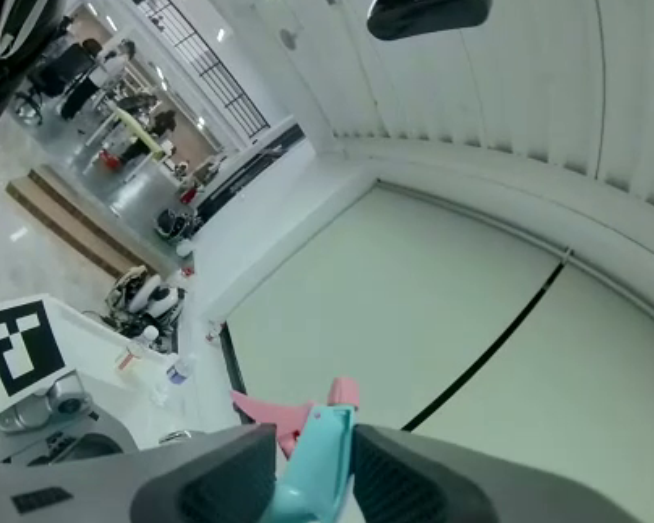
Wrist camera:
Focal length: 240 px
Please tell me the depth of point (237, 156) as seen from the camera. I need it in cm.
615.2 centimetres
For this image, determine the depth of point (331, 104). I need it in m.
2.830 metres
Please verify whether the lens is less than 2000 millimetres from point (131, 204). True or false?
false
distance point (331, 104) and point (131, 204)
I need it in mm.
3330 millimetres
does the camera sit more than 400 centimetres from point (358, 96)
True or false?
false
